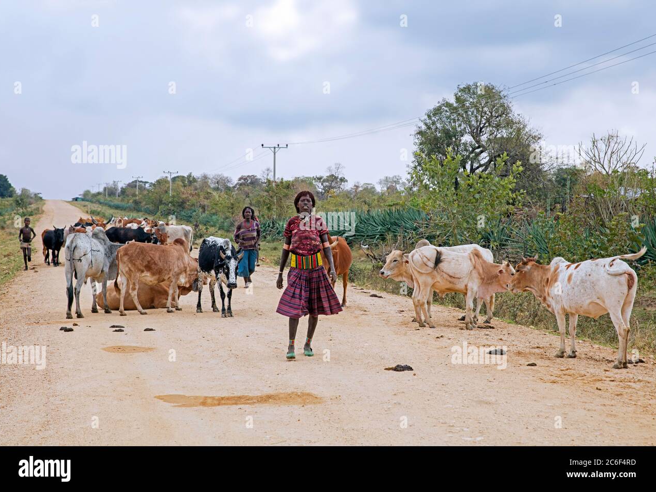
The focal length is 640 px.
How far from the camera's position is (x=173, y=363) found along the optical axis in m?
7.88

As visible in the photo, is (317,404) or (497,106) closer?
(317,404)

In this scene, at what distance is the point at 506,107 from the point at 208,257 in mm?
31750

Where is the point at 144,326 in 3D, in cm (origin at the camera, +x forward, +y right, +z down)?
(1072, -306, 133)

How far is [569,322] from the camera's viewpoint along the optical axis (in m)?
8.46

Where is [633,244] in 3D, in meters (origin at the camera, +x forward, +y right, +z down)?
(13.71, 6.49, -0.04)

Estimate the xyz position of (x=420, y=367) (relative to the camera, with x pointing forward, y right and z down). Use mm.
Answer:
(7759, 1109, 1465)

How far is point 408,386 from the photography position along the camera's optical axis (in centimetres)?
674

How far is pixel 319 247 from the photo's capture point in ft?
26.8

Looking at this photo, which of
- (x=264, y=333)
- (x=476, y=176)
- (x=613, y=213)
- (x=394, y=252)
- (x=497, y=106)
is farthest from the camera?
(x=497, y=106)

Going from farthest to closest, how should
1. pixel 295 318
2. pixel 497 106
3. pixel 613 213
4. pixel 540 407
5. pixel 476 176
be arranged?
pixel 497 106, pixel 476 176, pixel 613 213, pixel 295 318, pixel 540 407

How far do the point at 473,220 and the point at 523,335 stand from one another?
23.7 ft

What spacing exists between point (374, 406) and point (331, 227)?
2522cm

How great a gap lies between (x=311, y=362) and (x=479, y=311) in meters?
6.75

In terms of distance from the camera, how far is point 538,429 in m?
5.21

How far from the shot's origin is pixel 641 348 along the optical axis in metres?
9.19

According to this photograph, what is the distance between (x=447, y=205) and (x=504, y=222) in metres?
4.19

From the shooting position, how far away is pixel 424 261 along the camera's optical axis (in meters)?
11.0

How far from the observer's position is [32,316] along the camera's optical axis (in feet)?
38.8

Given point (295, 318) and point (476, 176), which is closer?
point (295, 318)

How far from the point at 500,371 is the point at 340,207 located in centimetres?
3349
